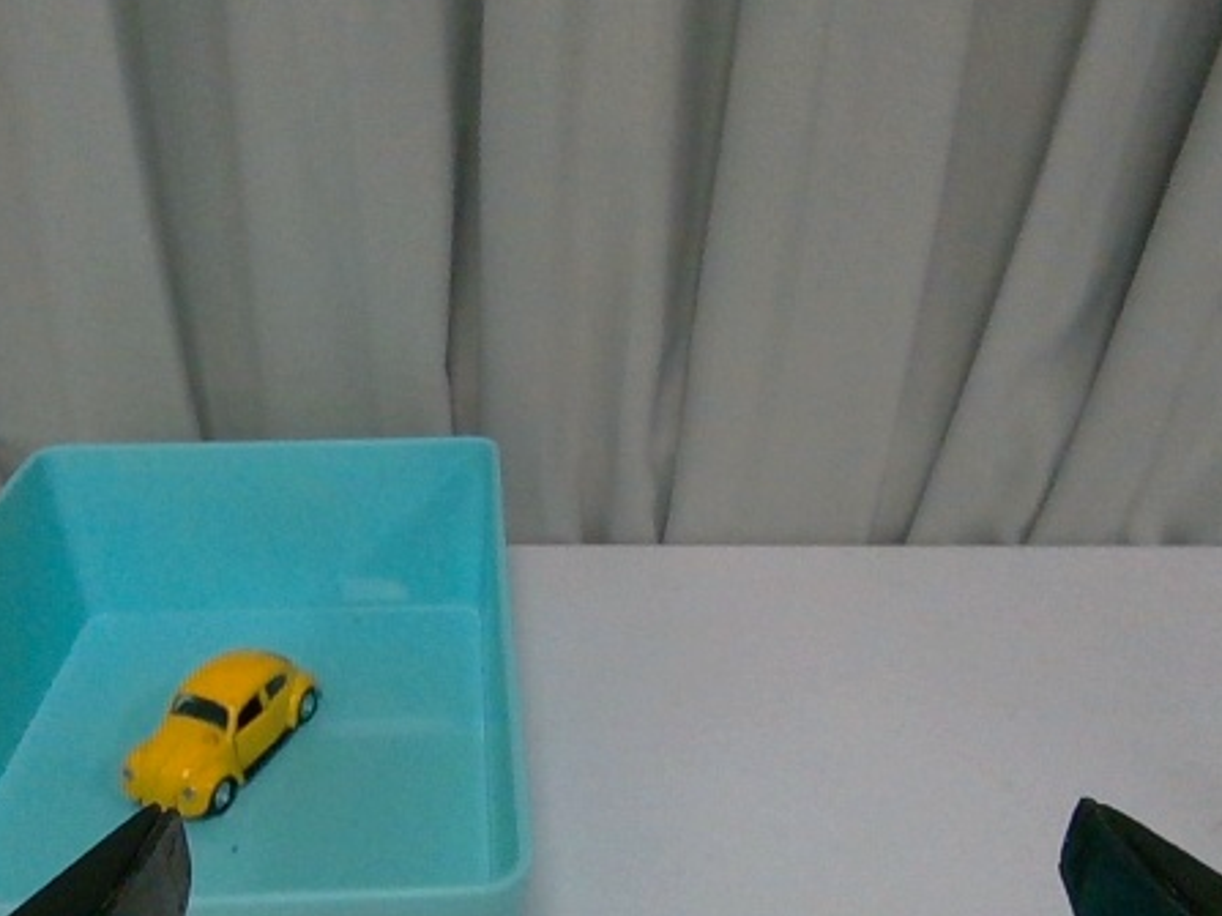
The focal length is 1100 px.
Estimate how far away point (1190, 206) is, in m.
0.547
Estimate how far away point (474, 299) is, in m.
0.598
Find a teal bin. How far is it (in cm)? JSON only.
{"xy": [53, 624], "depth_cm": 54.7}
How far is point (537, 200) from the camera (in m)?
0.557
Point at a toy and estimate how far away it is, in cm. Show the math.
Location: (241, 704)
Edges: (176, 694), (255, 766)
Size in pixels = sqrt((255 - 176)^2 + (766 - 694)^2) = 107 px
Actual size ≈ 4.5 cm
Distance = focal length * actual size / size in pixels = 1100 * 4.5 / 107 = 46.3 cm
